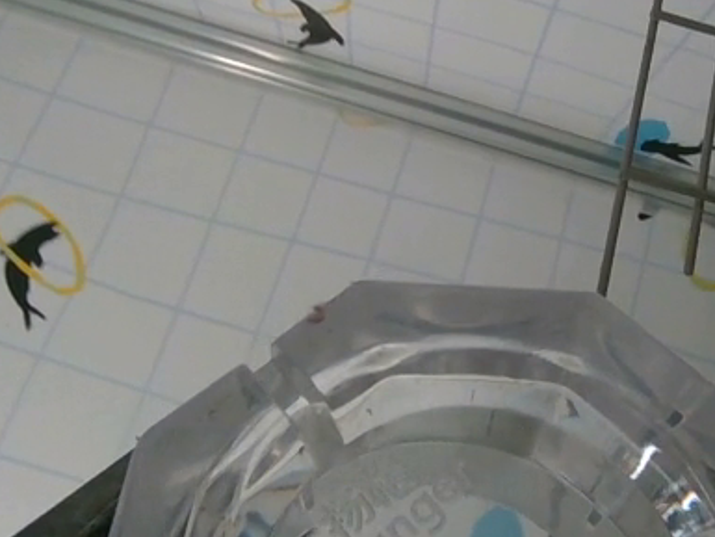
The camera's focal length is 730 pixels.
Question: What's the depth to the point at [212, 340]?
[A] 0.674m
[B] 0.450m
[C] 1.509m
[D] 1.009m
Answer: A

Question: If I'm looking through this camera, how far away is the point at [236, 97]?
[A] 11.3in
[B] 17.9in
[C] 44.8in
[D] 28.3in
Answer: D

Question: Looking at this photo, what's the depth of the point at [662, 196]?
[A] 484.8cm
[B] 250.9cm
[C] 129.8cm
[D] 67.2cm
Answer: D

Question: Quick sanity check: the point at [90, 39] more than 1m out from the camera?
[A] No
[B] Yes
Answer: A

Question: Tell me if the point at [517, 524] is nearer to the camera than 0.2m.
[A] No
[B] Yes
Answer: B

